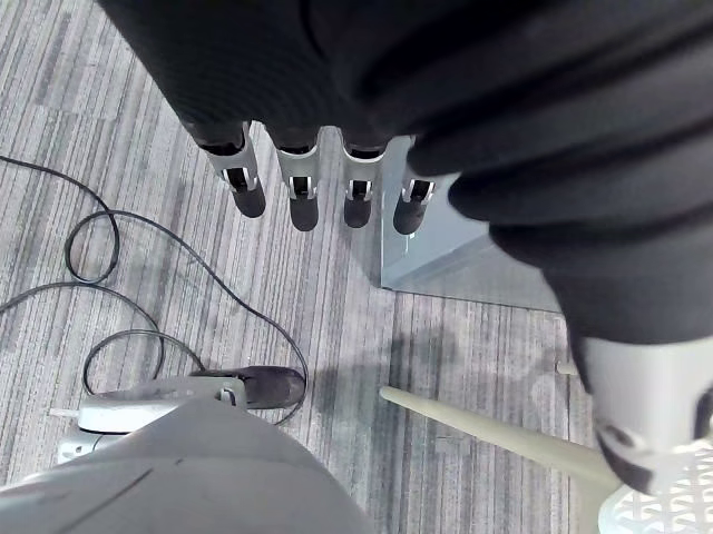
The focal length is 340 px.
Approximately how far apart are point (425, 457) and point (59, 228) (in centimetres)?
71.6

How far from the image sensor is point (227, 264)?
22.44 inches

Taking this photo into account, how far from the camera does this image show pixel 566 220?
0.197ft

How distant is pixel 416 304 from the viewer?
2.083 feet

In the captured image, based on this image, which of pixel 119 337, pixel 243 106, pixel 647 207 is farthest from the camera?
pixel 119 337

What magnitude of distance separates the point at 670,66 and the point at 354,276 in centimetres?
58.0

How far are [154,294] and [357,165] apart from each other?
52.4 cm

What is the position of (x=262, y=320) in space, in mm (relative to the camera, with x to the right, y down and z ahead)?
(-173, 73, 569)

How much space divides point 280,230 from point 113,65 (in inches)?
16.36

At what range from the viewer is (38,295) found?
0.512m

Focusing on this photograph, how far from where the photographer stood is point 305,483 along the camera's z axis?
0.425 feet

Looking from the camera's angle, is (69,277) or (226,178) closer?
(226,178)

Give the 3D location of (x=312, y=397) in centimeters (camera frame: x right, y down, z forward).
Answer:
(-8.9, 20.3, 57.0)

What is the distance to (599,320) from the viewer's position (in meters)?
0.071

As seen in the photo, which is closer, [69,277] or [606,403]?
[606,403]

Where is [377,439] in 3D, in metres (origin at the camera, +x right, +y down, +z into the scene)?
(0.021, 0.282, 0.584)

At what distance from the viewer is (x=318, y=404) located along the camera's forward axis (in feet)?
1.872

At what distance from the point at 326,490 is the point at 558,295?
0.114 m

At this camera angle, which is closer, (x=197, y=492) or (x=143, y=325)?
(x=197, y=492)

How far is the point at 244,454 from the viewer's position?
13.6cm

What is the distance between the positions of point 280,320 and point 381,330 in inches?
7.13

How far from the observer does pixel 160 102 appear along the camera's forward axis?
59.5cm

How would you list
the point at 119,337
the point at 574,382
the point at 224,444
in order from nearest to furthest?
the point at 224,444
the point at 119,337
the point at 574,382
